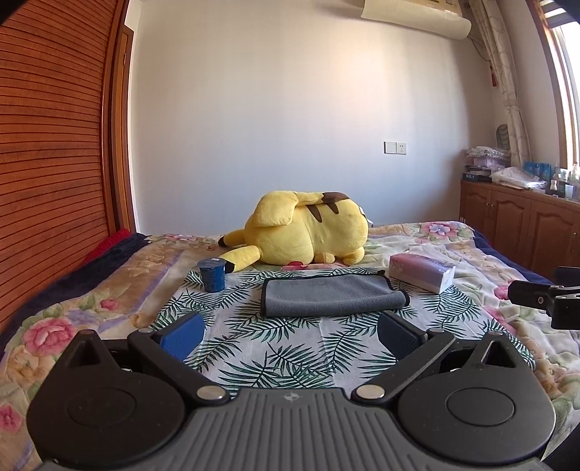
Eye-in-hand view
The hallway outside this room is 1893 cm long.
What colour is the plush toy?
Yellow with brown stripes.
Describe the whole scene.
A black gripper is in the foreground, facing a bed covered with floral fabric and a leaf-print cloth. A plush toy, a folded grey cloth and a few small items lie on the bed. Behind it are a plain pale wall with an air conditioner, a wooden cabinet by a window on the right, and a reddish-brown slatted surface on the left.
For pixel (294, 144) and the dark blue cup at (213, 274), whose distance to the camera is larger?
pixel (294, 144)
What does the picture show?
A robot gripper faces a bed with a yellow plush toy, a folded grey cloth, a dark blue cup-like item and a pink and white pack on it.
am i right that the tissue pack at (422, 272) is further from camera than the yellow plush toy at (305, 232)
no
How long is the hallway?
The hallway is 1893 cm long.
